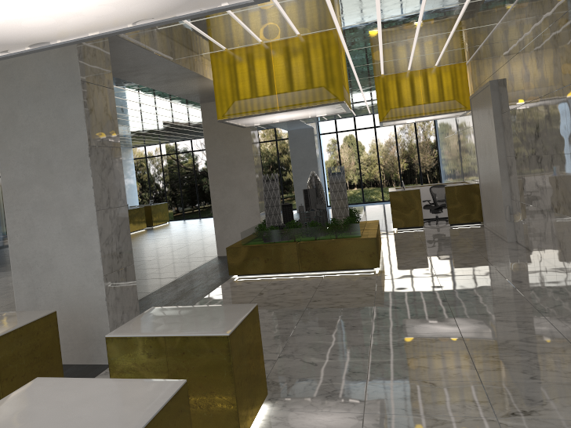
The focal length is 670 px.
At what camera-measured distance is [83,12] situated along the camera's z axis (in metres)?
5.37

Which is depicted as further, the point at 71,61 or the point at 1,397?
the point at 71,61

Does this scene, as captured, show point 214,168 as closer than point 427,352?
No

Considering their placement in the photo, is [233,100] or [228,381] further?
[233,100]

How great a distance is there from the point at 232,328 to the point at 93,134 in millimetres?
4657

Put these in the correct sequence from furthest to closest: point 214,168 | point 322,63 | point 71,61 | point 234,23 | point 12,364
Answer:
point 214,168
point 322,63
point 234,23
point 71,61
point 12,364

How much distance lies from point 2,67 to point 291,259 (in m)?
9.79

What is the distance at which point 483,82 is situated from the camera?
78.9ft

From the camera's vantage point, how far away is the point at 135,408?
14.5 ft

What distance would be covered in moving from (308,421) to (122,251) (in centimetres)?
460

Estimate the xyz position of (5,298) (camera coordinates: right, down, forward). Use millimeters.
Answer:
(-7569, 2392, 17382)

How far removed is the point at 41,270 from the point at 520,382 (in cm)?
643

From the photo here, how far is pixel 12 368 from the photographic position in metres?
7.17

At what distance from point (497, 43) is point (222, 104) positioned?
25.8ft

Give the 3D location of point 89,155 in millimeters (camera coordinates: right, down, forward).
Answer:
(-2867, -882, 9793)

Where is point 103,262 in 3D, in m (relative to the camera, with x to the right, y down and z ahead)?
(-2.69, 0.76, 9.96)

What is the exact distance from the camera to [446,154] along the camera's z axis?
137 ft

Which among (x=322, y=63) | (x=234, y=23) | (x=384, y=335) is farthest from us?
(x=322, y=63)

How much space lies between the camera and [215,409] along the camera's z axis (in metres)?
6.58

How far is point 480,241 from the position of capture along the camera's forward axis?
22.4m

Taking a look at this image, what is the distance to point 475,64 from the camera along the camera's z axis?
998 inches

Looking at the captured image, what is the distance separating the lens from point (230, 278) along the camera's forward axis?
59.7 ft

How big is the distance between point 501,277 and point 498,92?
24.1 feet
